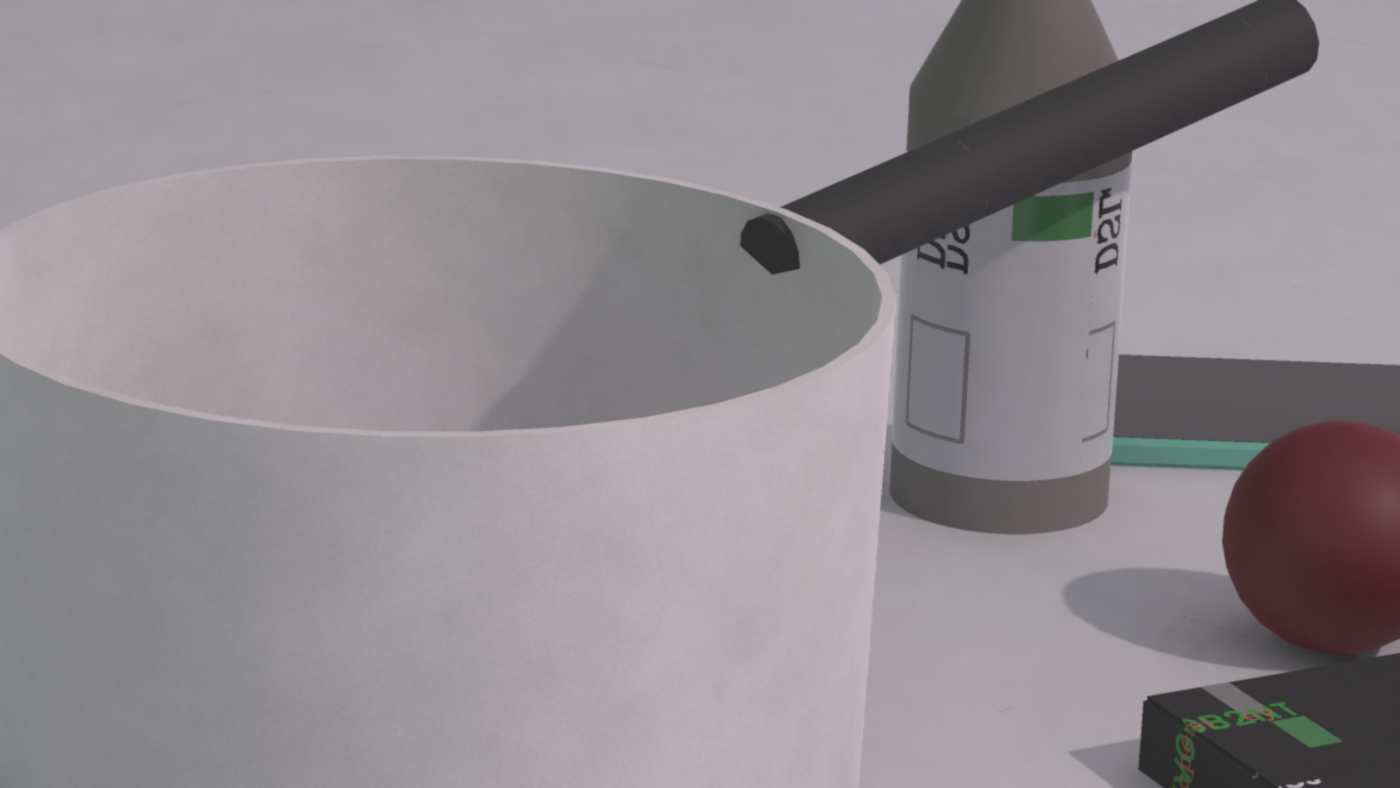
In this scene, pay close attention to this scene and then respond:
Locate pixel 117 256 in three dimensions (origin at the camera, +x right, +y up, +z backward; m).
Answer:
(-0.133, 0.032, -0.893)

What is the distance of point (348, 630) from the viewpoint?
2.467 feet

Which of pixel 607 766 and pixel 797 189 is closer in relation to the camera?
pixel 607 766

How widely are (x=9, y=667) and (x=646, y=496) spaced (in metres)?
0.145

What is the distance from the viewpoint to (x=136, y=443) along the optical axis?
753mm

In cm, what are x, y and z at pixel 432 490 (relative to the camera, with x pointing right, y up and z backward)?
(-5.1, -1.8, -74.2)

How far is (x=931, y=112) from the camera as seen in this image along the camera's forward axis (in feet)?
3.280

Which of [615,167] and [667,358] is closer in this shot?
[667,358]

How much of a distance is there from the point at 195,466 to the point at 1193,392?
0.435 metres

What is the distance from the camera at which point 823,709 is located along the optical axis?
81.4cm

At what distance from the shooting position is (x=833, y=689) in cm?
81.7

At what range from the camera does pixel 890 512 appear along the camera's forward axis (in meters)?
1.036

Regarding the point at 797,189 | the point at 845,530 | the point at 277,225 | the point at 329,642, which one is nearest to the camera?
the point at 329,642

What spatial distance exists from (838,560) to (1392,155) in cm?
64.3

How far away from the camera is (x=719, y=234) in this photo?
90.5 cm

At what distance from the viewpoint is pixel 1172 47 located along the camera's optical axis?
0.957 metres

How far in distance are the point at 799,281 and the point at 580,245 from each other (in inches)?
2.54
